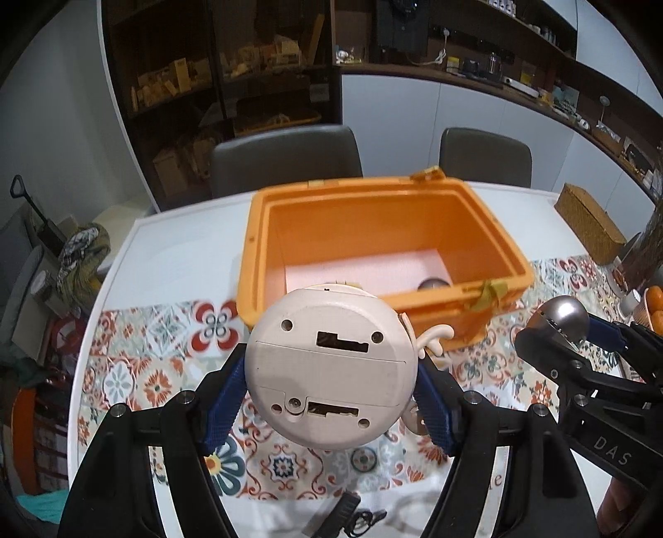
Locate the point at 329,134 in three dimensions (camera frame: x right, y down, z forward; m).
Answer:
(0.002, -0.361, 0.553)

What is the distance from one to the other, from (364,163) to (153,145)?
946 mm

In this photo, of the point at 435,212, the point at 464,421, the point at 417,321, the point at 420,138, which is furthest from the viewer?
the point at 420,138

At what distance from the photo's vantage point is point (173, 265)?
0.430 meters

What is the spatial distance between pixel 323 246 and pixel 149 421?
0.330 metres

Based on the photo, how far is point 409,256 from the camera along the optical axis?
15.81 inches

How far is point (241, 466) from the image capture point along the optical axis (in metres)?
0.229

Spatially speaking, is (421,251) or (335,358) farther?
(421,251)

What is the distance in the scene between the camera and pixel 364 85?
67.5cm

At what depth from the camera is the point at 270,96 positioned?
98.6cm

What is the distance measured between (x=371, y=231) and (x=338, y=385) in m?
0.301

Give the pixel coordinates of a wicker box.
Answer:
(588, 223)

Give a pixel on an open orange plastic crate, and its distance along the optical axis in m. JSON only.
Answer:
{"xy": [314, 257], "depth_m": 0.386}

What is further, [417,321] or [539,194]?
[539,194]

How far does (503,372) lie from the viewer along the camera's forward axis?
0.930 feet

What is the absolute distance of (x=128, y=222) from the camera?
0.978 m

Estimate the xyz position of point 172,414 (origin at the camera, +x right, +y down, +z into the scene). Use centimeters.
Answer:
(-5.0, 4.3, 6.3)

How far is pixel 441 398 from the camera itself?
0.077 meters

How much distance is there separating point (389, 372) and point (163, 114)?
1.365 m

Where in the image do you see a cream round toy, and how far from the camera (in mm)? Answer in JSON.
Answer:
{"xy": [331, 368], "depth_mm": 86}
